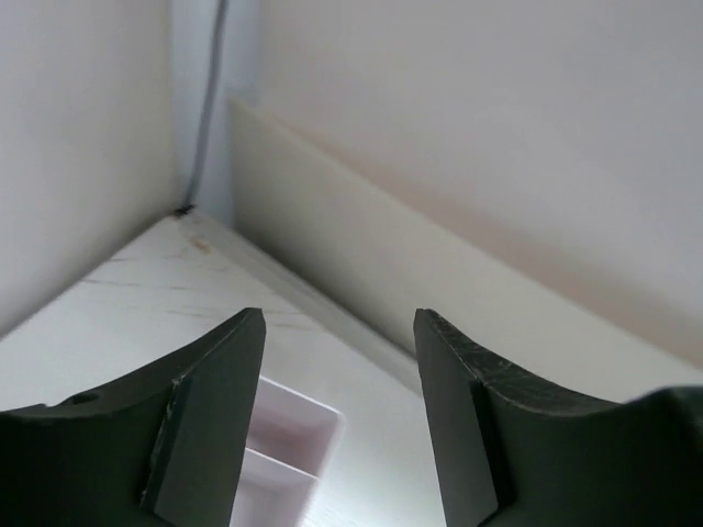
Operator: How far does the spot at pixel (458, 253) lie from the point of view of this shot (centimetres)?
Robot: About 44.2 cm
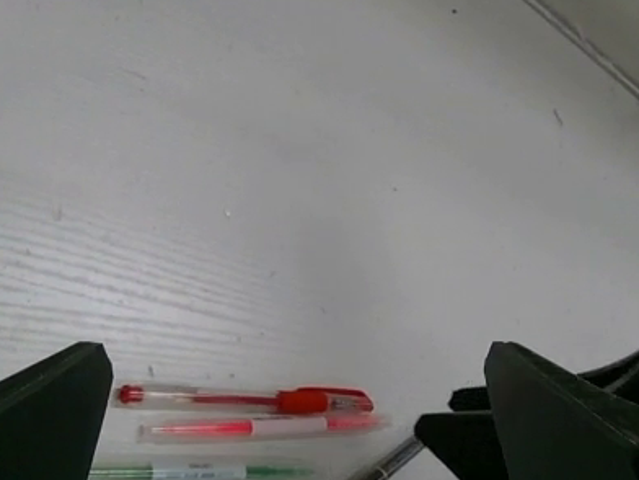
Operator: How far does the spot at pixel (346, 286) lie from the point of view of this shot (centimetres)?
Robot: About 38.3 cm
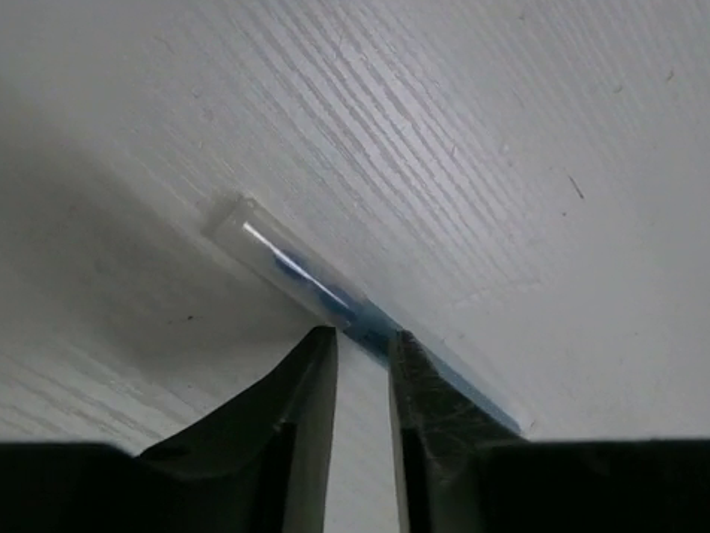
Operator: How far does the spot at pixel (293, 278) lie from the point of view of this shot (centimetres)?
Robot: About 14.8 cm
